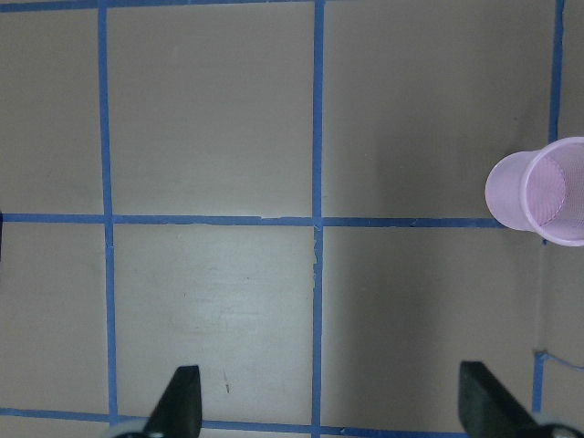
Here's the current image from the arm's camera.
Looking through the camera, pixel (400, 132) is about 451 millimetres away.
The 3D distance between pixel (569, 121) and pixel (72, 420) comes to 655 millimetres.
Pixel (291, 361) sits 481 millimetres from the camera.
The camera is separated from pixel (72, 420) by 509 millimetres.
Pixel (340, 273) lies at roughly 468 millimetres from the camera.
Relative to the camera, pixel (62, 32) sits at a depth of 473 millimetres.
